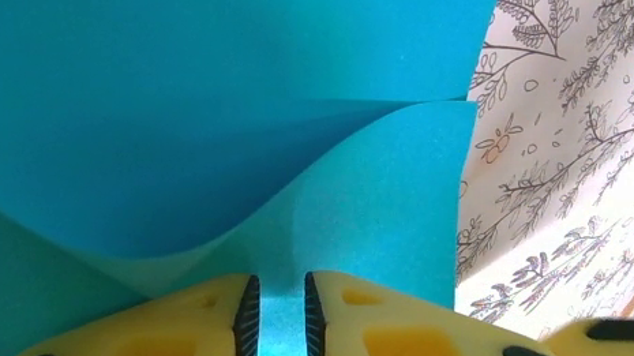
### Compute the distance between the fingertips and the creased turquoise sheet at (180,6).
Approximately 56 mm

